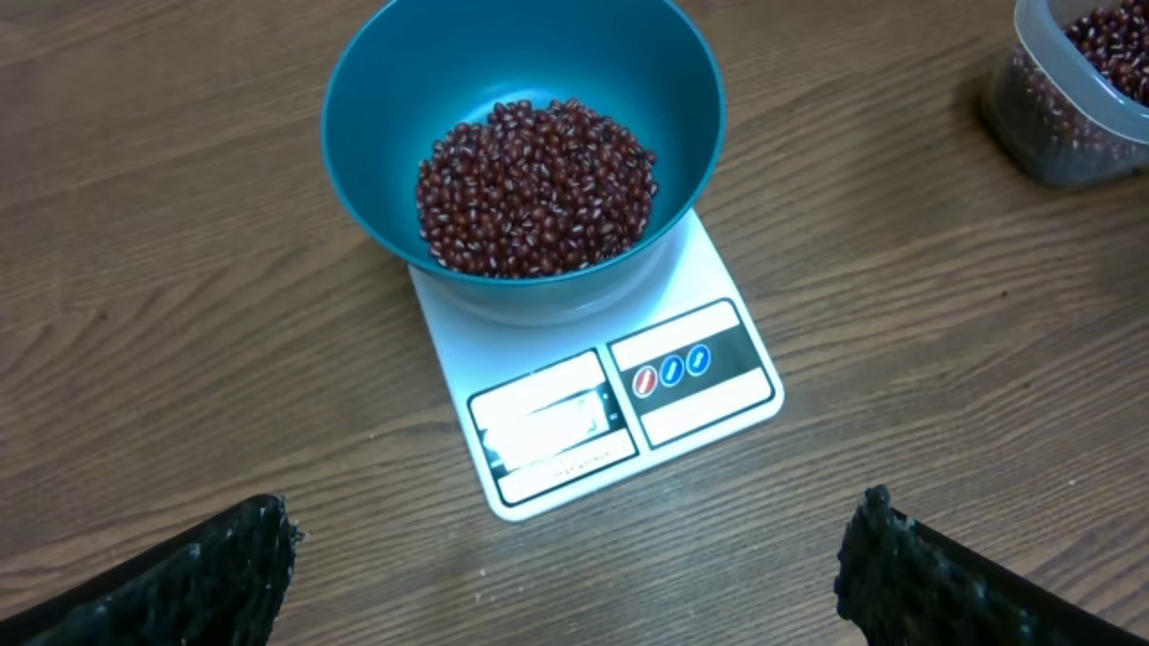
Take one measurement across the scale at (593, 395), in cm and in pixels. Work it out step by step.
Physical span ≈ 15.1 cm
Edges: (453, 399), (742, 300)
Span in the image = √((742 - 453)² + (399 - 300)²) = 305 px
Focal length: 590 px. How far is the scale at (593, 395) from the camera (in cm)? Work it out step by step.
Distance from the camera = focal length · physical span / span in the image = 590 · 15.1 / 305 = 29.2 cm
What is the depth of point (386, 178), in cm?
27.8
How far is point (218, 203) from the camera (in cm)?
34.8
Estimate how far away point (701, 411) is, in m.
0.281
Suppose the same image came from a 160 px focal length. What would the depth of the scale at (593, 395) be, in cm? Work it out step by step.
Distance from the camera = focal length · physical span / span in the image = 160 · 15.1 / 305 = 7.9 cm
